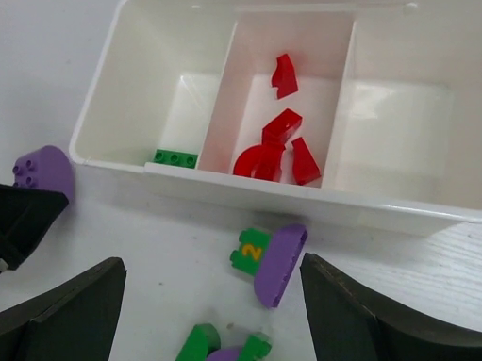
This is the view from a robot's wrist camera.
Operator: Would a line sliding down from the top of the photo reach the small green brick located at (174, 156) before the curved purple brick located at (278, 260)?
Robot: Yes
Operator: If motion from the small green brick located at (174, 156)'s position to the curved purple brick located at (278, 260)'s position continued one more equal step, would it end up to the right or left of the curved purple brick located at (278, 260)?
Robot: Right
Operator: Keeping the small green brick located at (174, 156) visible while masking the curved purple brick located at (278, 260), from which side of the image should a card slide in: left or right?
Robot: Right
